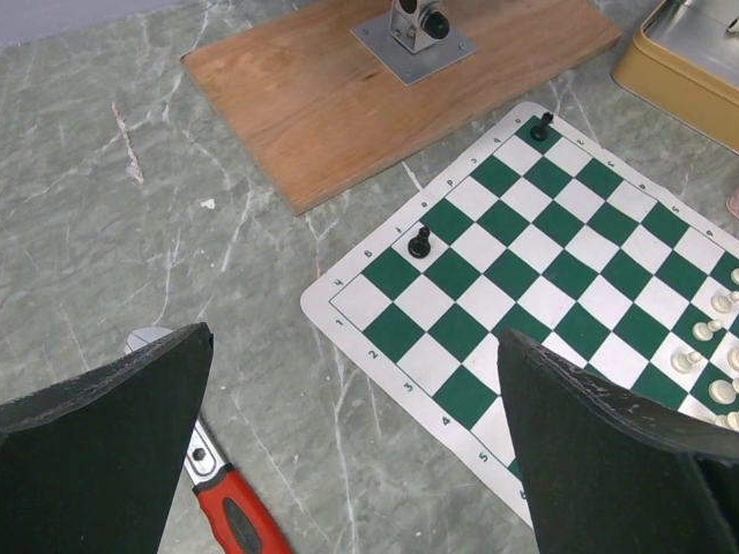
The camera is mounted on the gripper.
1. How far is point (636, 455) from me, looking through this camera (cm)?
7.0 centimetres from the camera.
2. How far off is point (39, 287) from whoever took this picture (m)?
0.398 metres.
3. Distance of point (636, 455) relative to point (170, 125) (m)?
Straight line: 0.498 metres.
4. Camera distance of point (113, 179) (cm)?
Looks like 44.7 centimetres.
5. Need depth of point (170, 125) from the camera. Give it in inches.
Its depth is about 18.8 inches.
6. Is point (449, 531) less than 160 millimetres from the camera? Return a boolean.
False
